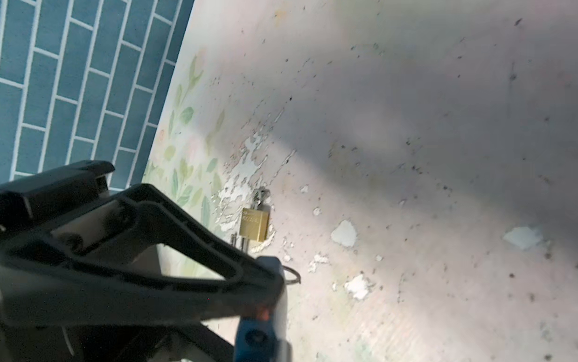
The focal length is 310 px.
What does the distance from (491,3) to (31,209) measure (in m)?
0.235

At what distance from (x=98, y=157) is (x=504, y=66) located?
67.1cm

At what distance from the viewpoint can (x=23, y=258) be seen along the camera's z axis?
0.271 feet

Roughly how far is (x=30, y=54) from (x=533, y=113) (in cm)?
66.1

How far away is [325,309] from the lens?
0.228 m

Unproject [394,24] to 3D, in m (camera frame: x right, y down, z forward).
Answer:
(0.071, -0.099, 0.232)

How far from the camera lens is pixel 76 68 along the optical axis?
54.1 centimetres

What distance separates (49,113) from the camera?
54.3 centimetres

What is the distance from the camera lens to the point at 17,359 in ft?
0.286

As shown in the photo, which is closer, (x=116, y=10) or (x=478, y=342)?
(x=478, y=342)

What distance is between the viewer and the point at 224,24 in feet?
1.436

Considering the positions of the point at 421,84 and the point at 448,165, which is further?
the point at 421,84

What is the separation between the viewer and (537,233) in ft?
0.501

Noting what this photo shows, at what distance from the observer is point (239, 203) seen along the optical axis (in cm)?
33.7

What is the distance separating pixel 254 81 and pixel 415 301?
263 millimetres

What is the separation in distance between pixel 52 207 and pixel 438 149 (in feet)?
0.632

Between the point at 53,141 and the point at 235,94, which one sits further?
the point at 53,141

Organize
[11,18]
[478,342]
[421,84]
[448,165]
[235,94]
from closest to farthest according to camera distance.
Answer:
[478,342]
[448,165]
[421,84]
[235,94]
[11,18]

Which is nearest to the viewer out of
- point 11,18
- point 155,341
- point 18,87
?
point 155,341

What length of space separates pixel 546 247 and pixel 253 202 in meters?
0.222

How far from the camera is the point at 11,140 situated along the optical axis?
0.527 m

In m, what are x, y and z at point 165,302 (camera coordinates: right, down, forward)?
(-0.035, 0.032, 0.084)

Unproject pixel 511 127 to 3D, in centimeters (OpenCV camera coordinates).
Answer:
(10.8, -2.4, 16.9)
